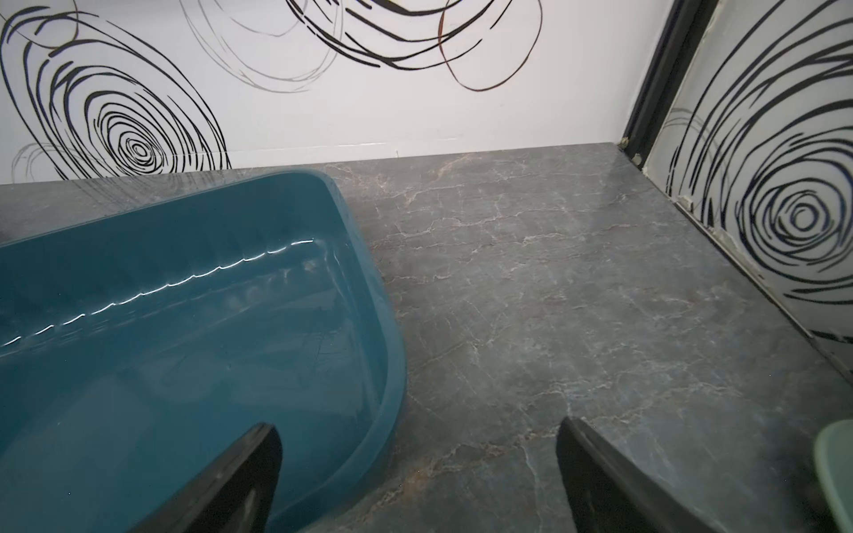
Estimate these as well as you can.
Sideways adjustment for the empty teal tray located at 185,323? Reply in plain English.
Answer: About 18.7 centimeters to the left.
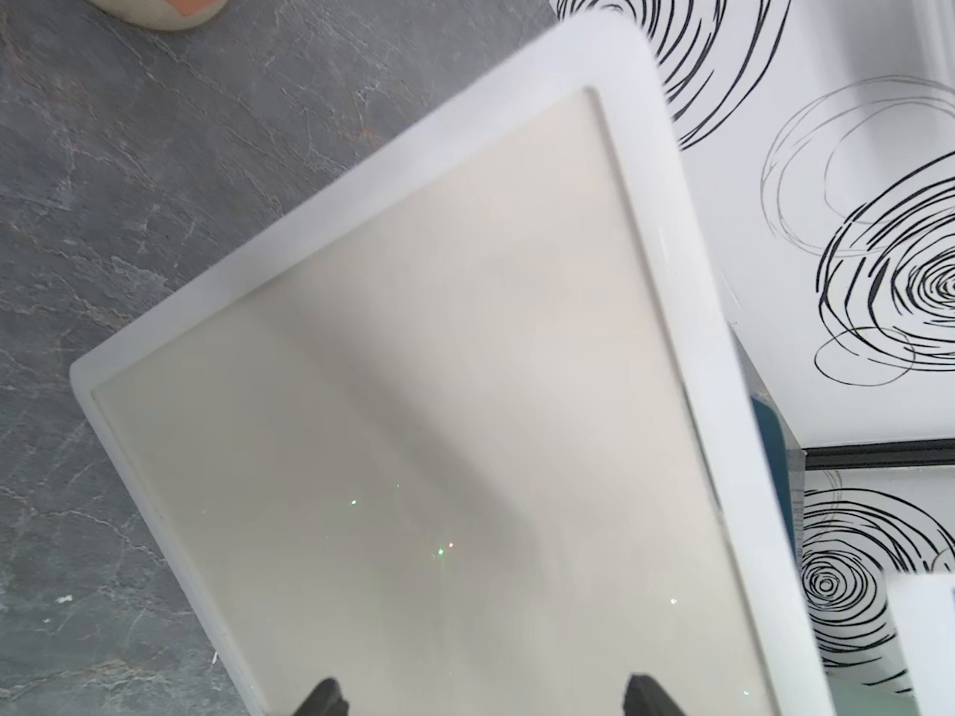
Sideways adjustment for the smooth white round-cornered holder located at 432,417? Reply in plain English.
Answer: About 1.4 centimeters to the left.
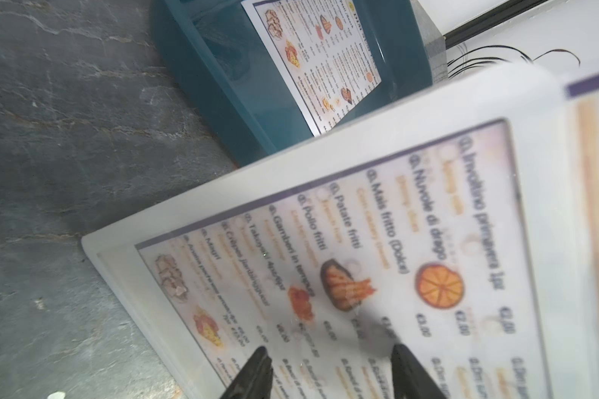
Sideways adjustment for the holder located at 231,99? Reply in plain English.
Answer: About 5.9 centimeters to the left.
